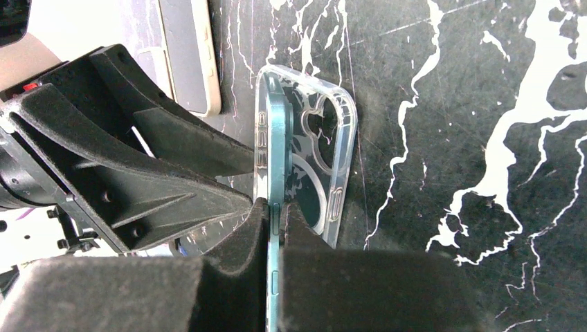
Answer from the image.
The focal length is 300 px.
Now determine: point column 552, row 105 or point column 66, row 185, which is farther from the camera? -> Point column 66, row 185.
how about point column 145, row 64, is it farther than 20 centimeters from the camera -> Yes.
Please tell me the depth of point column 46, row 35 as seen from the camera. -> 56.0 centimeters.
what depth is point column 68, row 171 at -> 14.8 centimeters.
depth from camera for point column 196, row 194 -> 17.1 centimeters.
How far from point column 552, row 105 is point column 196, row 194? -> 15.9 centimeters.
